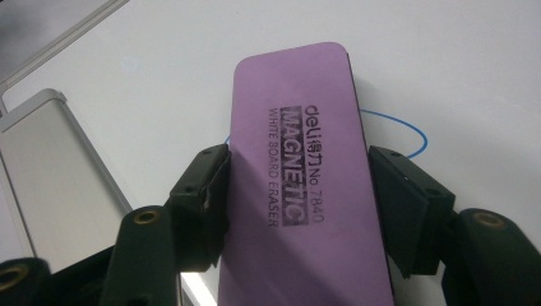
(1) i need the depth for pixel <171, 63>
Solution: 7.3 inches.
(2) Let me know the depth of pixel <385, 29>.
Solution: 6.1 inches.
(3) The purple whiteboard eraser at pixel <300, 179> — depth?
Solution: 3.3 inches.
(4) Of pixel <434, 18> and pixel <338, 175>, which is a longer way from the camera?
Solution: Pixel <434, 18>.
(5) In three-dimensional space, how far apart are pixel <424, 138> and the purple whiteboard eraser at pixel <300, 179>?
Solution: 2.8 inches.
